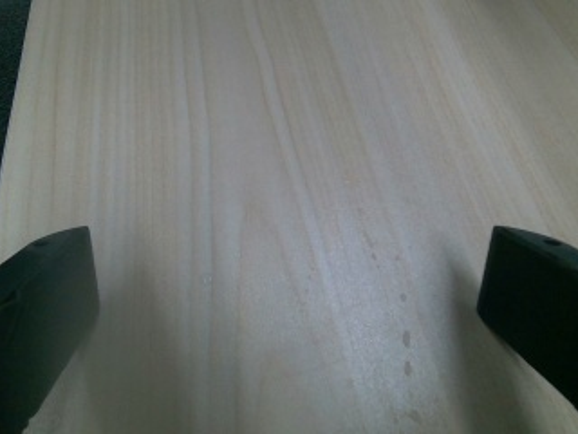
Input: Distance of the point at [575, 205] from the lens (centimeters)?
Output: I'd estimate 11.8 cm.
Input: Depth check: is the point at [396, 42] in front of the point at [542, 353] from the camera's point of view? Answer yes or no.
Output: no
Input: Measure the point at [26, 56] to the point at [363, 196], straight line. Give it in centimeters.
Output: The distance is about 12.5 cm.
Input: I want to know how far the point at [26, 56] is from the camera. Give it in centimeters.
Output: I'd estimate 12.9 cm.
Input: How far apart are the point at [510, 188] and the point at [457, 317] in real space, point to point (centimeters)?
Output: It comes to 4.4 cm.
